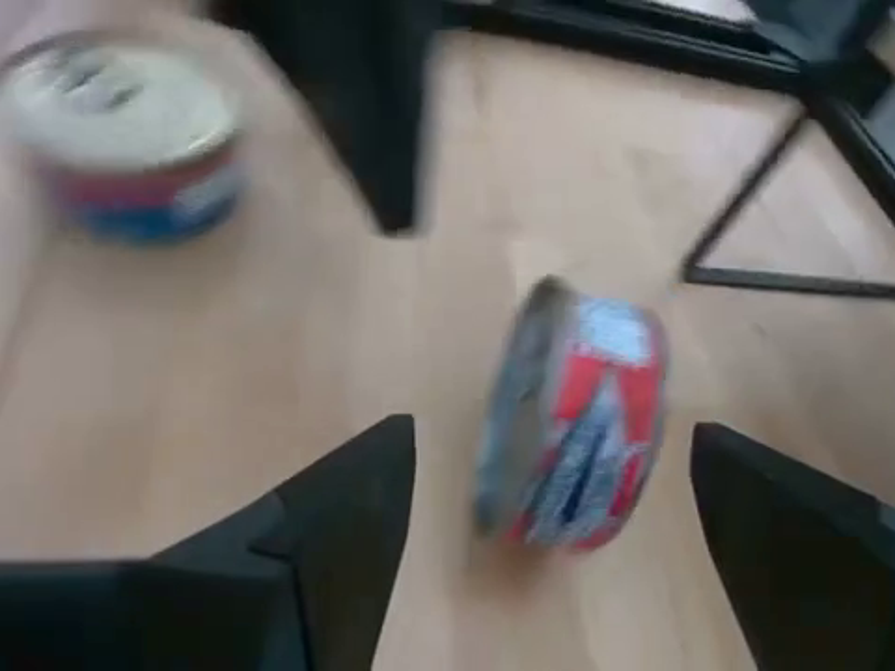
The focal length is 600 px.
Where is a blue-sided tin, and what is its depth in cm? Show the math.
Pixel: (118, 114)
Endpoints: (45, 184), (212, 78)
Apparent size = √((212 − 45)² + (184 − 78)²) = 198 px
Actual size ≈ 7.5 cm
Distance = focal length × actual size / apparent size = 600 × 7.5 / 198 = 22.7 cm
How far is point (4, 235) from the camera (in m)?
0.226
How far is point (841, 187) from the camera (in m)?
0.439
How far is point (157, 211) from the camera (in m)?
0.231
